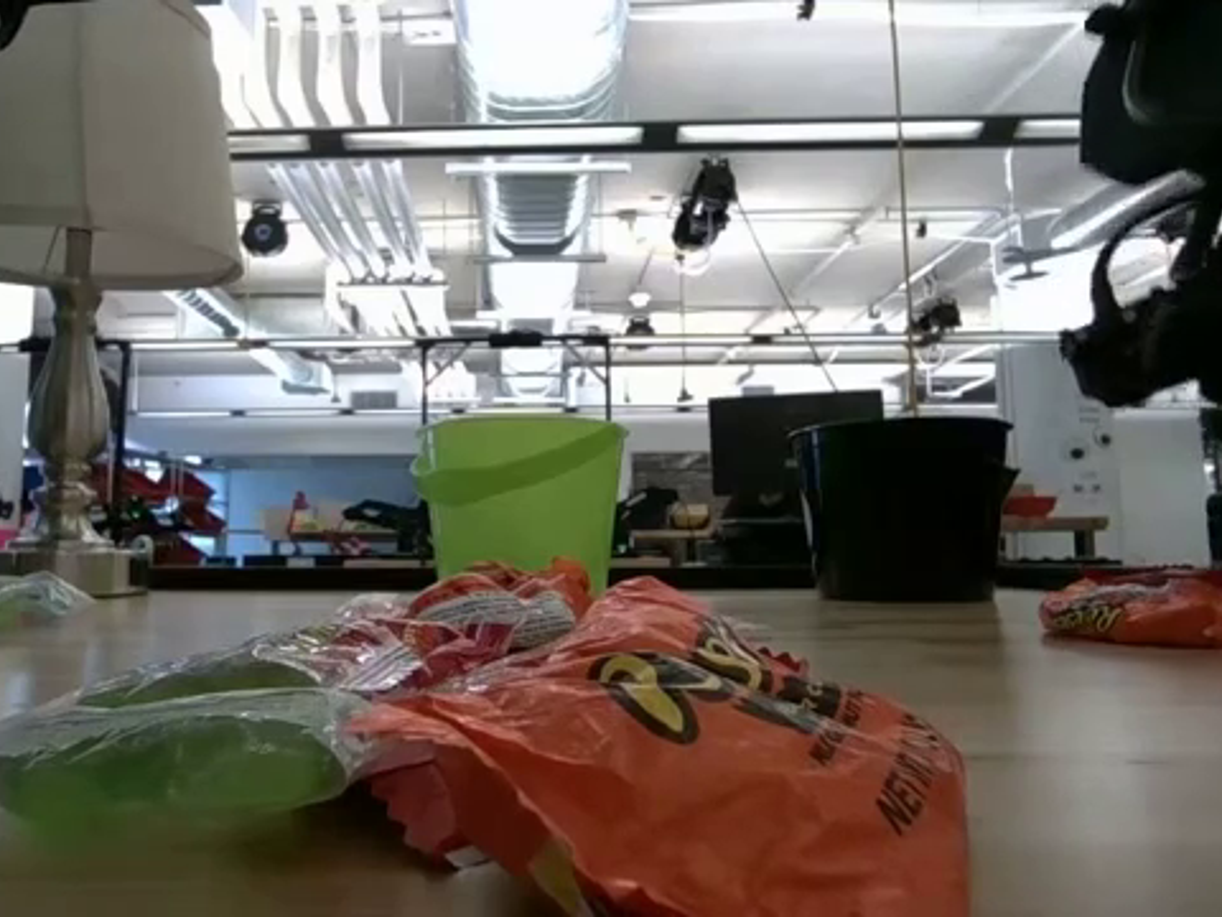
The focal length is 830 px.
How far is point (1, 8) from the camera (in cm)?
41.9
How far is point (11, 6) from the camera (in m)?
0.421
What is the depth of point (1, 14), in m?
0.419
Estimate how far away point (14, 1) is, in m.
0.425
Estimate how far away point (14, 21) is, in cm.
42.4
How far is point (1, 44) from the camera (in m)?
0.419
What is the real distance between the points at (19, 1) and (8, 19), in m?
0.015
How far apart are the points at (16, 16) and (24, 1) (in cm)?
1.0
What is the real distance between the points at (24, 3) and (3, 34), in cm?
2.4
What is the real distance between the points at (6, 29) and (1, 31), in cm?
0.4
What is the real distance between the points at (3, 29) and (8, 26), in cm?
0.5
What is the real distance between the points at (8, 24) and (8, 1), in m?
0.015
